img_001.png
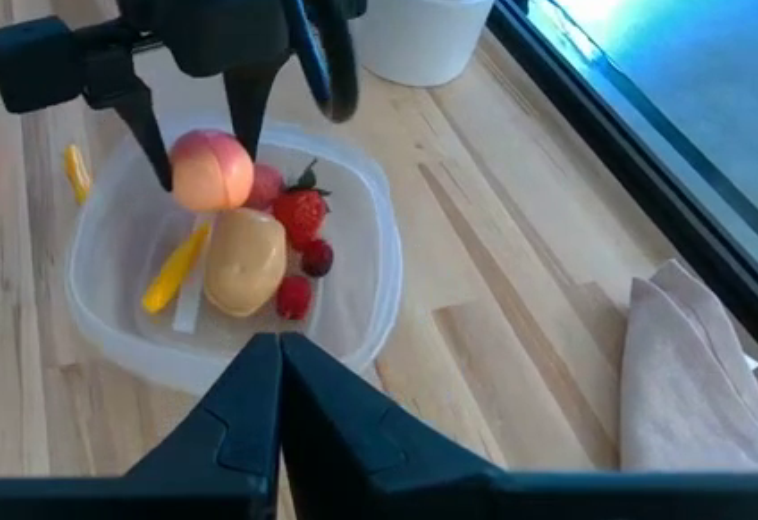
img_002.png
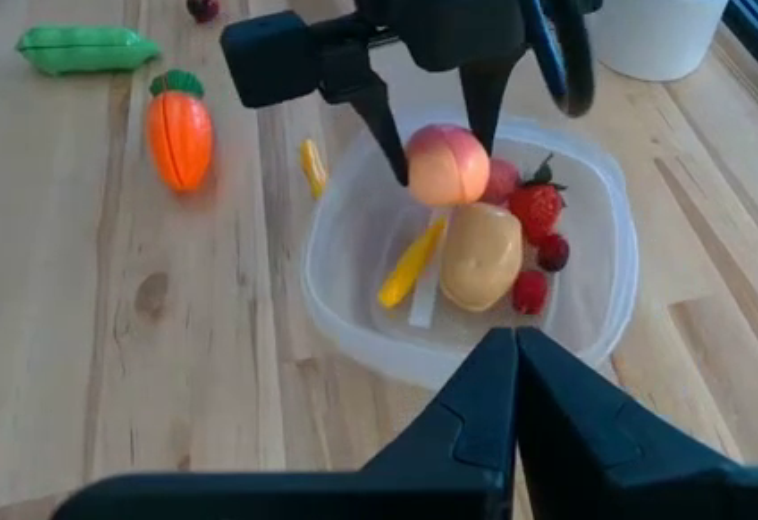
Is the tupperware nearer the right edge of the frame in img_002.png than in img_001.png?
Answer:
yes
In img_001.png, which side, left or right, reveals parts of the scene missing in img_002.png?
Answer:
right
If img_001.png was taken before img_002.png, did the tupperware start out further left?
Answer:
yes
